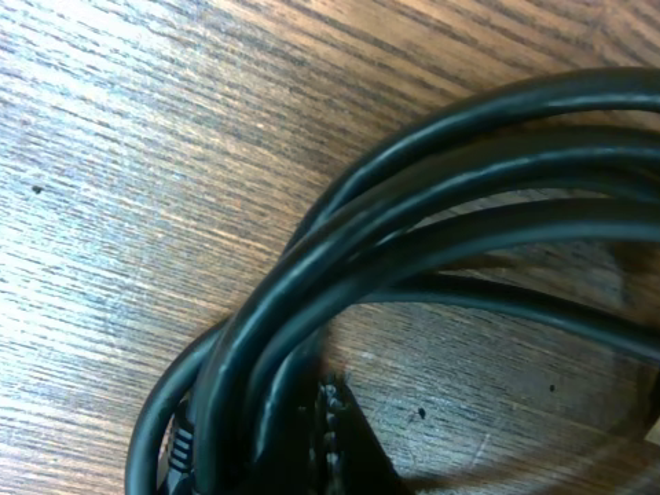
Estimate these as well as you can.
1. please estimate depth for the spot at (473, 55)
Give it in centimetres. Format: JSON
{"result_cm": 7.4}
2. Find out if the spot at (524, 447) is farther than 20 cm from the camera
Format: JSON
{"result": false}
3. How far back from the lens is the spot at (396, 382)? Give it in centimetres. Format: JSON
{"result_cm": 9.7}
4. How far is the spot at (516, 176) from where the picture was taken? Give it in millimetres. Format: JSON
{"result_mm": 67}
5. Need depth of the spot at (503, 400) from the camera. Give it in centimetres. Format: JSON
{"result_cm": 10.1}
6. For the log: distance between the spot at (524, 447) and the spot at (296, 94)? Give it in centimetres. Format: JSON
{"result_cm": 9.6}
